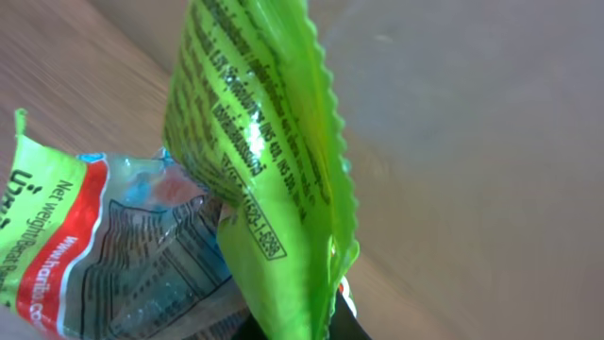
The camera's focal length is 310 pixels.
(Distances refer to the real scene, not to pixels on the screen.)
Pixel column 121, row 132 and pixel column 397, row 189 are 31.7 centimetres apart.
Depth-wise, of pixel column 121, row 132 and pixel column 558, row 112, the nearer is pixel column 558, row 112.
Out of pixel column 503, row 19 and pixel column 397, row 189, closest to the camera is pixel column 503, row 19.
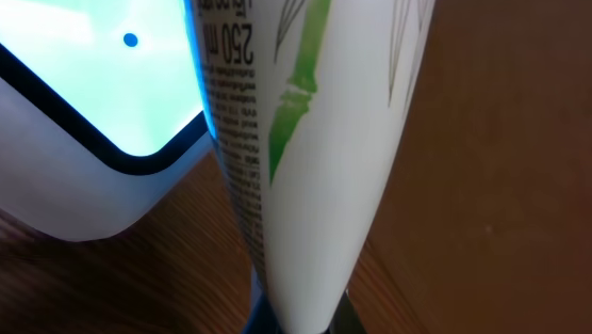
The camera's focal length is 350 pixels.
Pixel column 268, row 231 and pixel column 575, row 124 are 19.0 centimetres apart.
Depth-wise, of pixel column 55, row 67 and pixel column 520, row 323, the nearer is pixel column 55, row 67.
Out of pixel column 575, row 124 and pixel column 15, row 154, closest to the camera is pixel column 15, row 154.
